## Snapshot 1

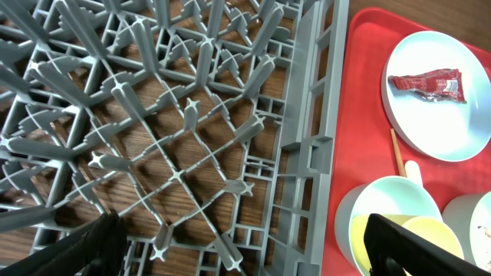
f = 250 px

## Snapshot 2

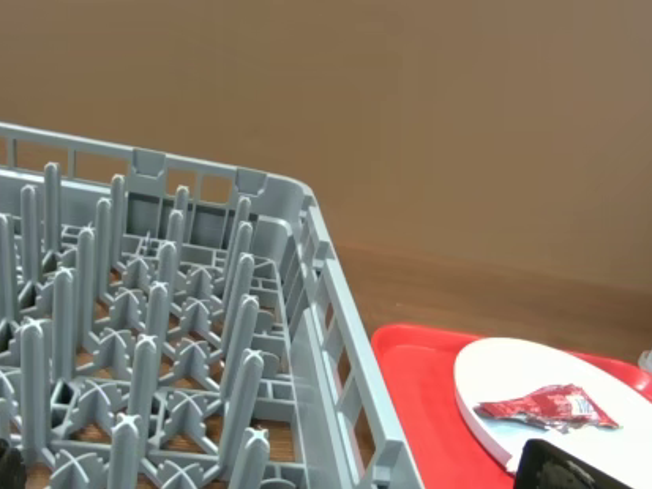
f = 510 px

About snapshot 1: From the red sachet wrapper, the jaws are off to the left as seen in the photo.
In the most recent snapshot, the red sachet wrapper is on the right.
